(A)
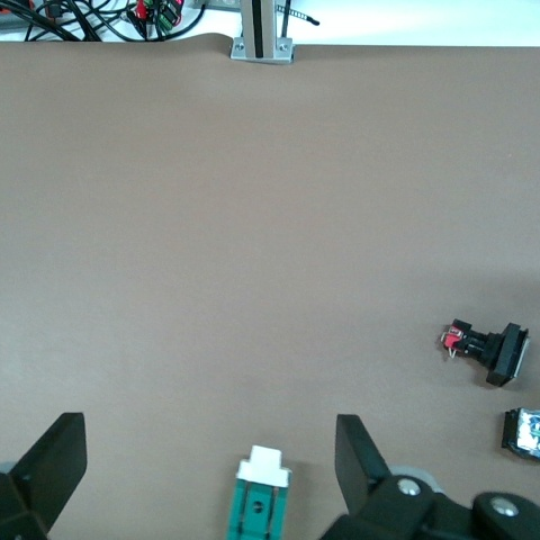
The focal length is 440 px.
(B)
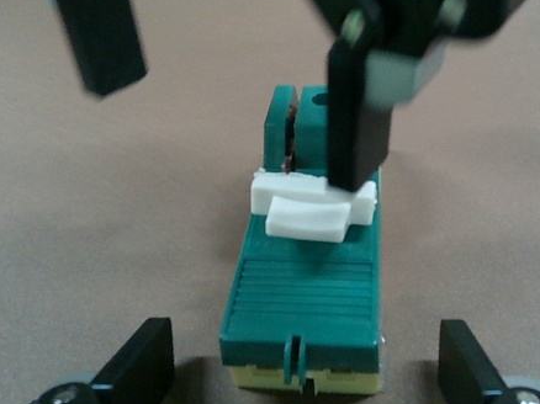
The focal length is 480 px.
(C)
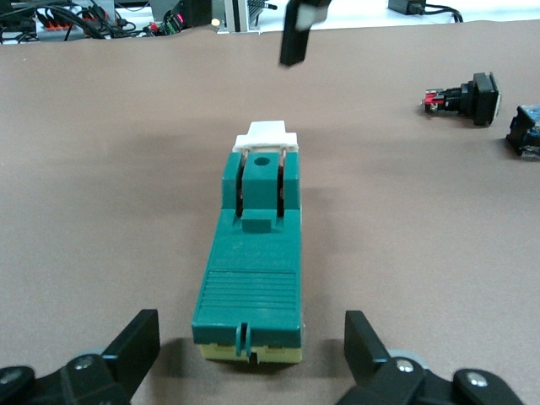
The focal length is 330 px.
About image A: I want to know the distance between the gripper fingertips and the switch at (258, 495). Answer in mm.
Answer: 202
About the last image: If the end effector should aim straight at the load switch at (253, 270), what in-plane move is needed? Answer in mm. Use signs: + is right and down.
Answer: [2, -36]
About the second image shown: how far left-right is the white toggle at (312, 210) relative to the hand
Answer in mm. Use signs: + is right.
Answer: 3
